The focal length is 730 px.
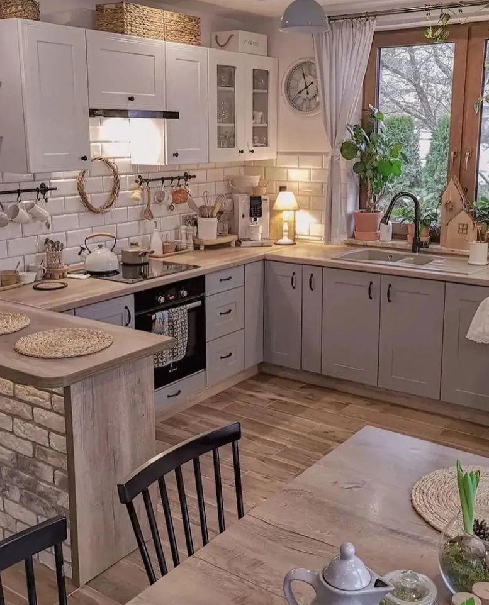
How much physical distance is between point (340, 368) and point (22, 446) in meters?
2.43

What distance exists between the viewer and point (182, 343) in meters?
4.35

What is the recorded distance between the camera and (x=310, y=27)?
123 inches

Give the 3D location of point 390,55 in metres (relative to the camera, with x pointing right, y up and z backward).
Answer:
(1.01, 1.71, -5.02)

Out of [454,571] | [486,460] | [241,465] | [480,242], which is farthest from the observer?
[480,242]

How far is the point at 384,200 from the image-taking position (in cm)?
524

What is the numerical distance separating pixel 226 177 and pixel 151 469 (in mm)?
3903

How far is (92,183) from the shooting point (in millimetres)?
4386

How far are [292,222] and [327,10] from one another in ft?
4.88

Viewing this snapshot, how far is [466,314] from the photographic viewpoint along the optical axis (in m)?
4.17

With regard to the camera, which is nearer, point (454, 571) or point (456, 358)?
point (454, 571)

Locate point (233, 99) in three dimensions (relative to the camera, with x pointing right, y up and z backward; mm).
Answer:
(-73, 1394, -4966)

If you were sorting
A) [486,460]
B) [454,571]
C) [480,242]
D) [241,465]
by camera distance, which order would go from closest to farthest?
[454,571] < [486,460] < [241,465] < [480,242]

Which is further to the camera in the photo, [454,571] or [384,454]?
[384,454]

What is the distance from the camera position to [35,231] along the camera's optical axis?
162 inches

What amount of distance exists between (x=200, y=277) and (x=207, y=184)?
1111 millimetres

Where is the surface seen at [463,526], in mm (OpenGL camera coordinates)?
(433, -442, -1439)

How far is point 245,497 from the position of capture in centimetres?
345

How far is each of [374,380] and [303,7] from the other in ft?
7.85

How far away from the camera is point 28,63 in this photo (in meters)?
3.56

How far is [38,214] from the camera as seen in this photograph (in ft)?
13.2

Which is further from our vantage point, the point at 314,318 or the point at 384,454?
the point at 314,318

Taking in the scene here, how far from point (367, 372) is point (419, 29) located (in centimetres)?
230
